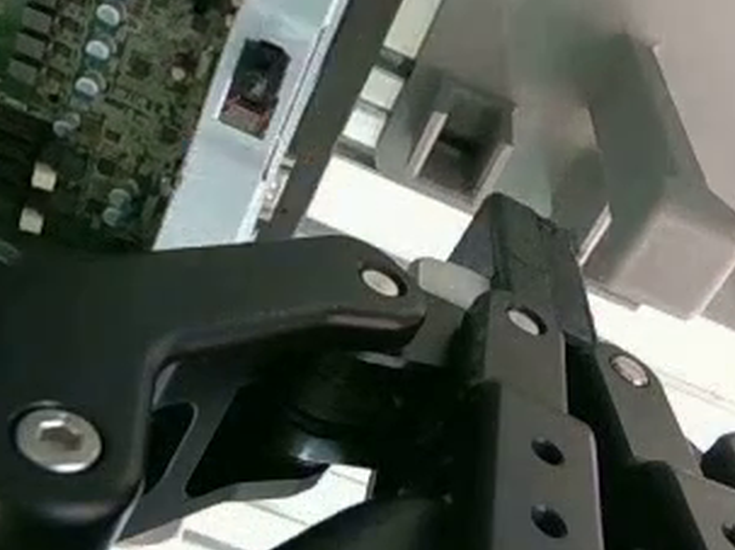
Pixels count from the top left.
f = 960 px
What's the camera's distance to the spot at pixel column 61, row 495? Use a full sentence.
Answer: By my estimate, the spot at pixel column 61, row 495 is 6.9cm from the camera.
Checking: how far is the spot at pixel column 539, row 224 from my camera right now? Use a full sentence.
Answer: The spot at pixel column 539, row 224 appears at a camera distance of 16.2cm.
What's farther from the viewpoint: the spot at pixel column 52, row 350 or the spot at pixel column 367, row 461? Use a full sentence.
Answer: Ranking the spot at pixel column 52, row 350 and the spot at pixel column 367, row 461 by depth, the farther comes out as the spot at pixel column 367, row 461.
In this picture, how far from the camera is the spot at pixel column 318, row 342? Use a full sentence.
Answer: The range from the camera to the spot at pixel column 318, row 342 is 10.5cm.
